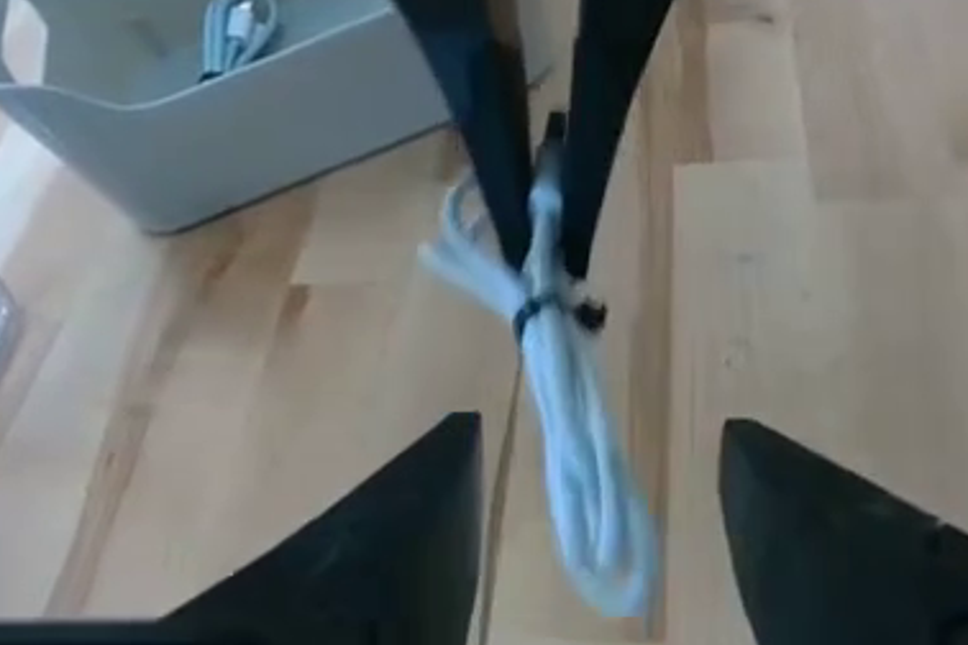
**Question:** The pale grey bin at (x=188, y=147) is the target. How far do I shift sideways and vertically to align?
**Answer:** 0.127 m left / 0.010 m up

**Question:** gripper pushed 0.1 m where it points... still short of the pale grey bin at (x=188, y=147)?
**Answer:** yep

